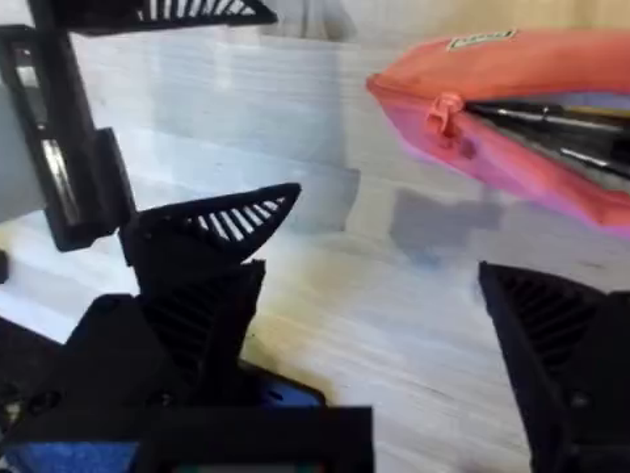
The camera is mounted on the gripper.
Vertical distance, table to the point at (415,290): 0.0 inches
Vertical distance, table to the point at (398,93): 3.4 inches
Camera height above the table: 13.1 inches
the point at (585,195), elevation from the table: 2.8 inches
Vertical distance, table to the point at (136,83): 0.0 inches
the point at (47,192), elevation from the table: 7.6 inches
